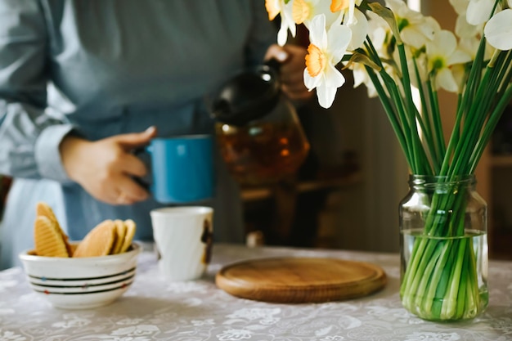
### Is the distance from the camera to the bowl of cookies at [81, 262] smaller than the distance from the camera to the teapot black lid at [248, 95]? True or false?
true

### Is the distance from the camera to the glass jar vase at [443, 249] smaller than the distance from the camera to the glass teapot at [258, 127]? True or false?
true

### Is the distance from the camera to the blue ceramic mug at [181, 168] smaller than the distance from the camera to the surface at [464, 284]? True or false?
false

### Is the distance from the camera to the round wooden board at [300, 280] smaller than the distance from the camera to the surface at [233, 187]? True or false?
true

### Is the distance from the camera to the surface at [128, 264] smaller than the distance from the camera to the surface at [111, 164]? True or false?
true

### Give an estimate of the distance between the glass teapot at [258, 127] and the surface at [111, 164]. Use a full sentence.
A straight line from the glass teapot at [258, 127] to the surface at [111, 164] would be 22 cm long.

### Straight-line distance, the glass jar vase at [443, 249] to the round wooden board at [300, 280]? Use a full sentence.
The glass jar vase at [443, 249] and the round wooden board at [300, 280] are 23 cm apart.

